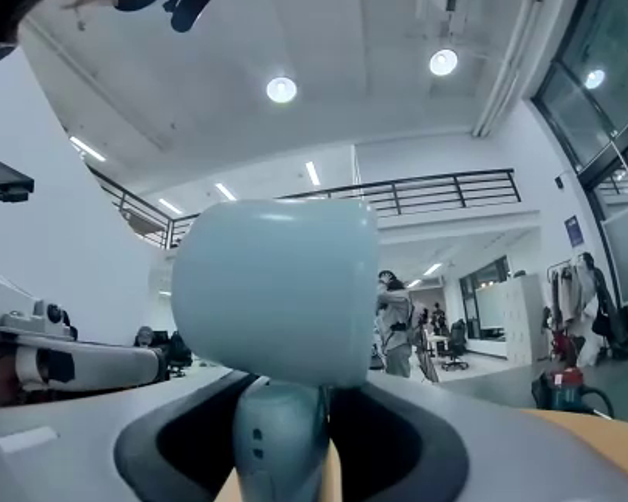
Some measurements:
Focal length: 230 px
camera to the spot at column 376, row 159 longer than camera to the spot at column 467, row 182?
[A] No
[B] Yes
B
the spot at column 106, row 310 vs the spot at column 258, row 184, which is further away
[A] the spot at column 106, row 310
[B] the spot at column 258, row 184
B
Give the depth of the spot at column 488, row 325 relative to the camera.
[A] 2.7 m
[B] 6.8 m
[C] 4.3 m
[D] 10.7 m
C
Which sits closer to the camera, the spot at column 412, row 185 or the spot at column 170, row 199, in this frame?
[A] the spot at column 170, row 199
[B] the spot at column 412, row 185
B
